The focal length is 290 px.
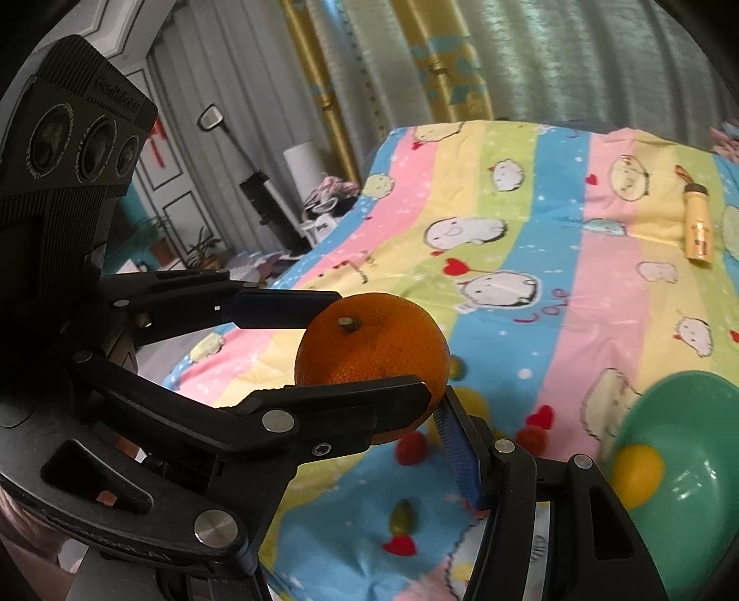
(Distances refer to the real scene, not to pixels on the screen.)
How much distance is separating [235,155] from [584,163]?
1832mm

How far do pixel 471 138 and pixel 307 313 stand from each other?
0.634 meters

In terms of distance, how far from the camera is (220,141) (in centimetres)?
145.9

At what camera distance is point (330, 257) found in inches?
22.65

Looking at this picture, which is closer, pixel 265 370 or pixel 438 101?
pixel 265 370

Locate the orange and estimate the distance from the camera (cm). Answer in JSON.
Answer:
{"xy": [371, 352], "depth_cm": 9.5}

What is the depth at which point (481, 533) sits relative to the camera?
153 millimetres

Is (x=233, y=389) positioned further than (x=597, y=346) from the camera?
Yes

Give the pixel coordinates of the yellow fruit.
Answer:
(637, 469)

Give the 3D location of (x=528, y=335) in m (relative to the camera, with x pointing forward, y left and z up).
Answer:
(0.264, -0.169, -0.020)

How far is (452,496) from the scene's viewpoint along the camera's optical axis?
0.189m

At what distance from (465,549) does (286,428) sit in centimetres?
19.3

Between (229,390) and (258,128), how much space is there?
1524 millimetres

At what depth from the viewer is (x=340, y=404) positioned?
0.070 m

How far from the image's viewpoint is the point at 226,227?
2.081 m

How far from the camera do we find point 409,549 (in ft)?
0.520

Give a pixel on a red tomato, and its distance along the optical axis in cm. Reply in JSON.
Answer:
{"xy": [410, 450], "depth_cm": 21.5}

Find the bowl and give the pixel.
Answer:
[693,507]

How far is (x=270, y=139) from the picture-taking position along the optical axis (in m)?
1.283

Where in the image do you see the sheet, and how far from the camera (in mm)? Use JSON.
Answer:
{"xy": [553, 258], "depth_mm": 365}

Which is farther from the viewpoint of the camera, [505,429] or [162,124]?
[162,124]

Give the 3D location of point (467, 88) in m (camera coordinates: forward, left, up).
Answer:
(0.715, -0.352, 0.801)

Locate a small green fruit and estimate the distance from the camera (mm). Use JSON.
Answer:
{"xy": [404, 516], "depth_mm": 178}
